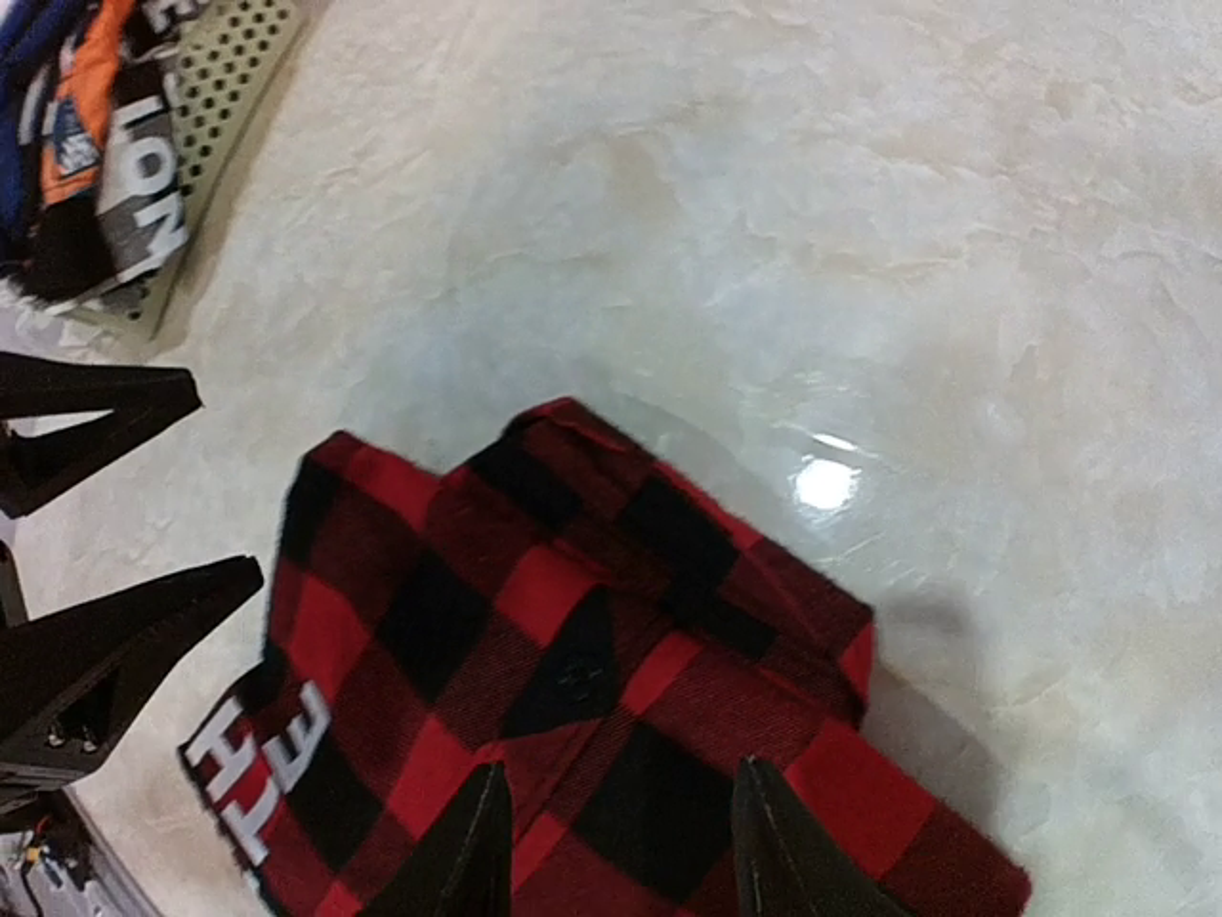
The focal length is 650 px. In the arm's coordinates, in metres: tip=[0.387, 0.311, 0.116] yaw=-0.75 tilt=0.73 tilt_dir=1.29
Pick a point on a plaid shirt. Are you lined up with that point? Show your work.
Plaid shirt: pixel (548, 610)
Spot straight below the gripper: (728, 706)
Offset right in the image ≈ -0.049 m
Offset up in the image ≈ 0.027 m
Image right, in the arm's axes = (cos(yaw), sin(yaw)) = (cos(-0.75), sin(-0.75)) = (0.732, -0.682)
Image up, in the arm's axes = (-sin(yaw), cos(yaw)) = (0.682, 0.732)
Move = offset right * image right + offset up * image up = -0.049 * (0.732, -0.682) + 0.027 * (0.682, 0.732) = (-0.017, 0.053) m
Goal = tip + move = (0.387, 0.311) + (-0.017, 0.053) = (0.370, 0.364) m
Length of the move = sqrt((-0.017)^2 + 0.053^2) = 0.056 m
Lined up (within 0.02 m)? 0.056 >= 0.02, so no
